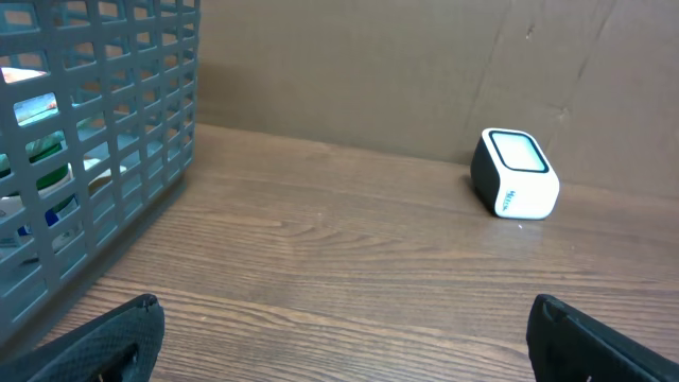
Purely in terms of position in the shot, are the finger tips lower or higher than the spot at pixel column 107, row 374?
higher
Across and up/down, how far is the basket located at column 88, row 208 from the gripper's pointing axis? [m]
0.181 to the left, then 0.047 down
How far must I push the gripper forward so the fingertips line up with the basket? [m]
0.145
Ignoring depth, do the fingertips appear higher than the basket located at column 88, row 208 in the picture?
no
